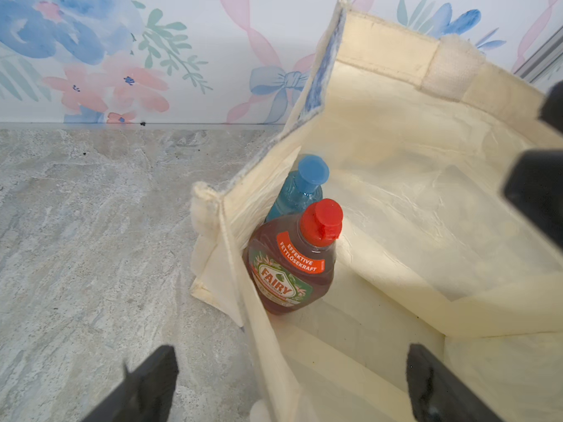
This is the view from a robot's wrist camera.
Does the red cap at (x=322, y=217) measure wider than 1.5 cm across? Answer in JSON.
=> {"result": true}
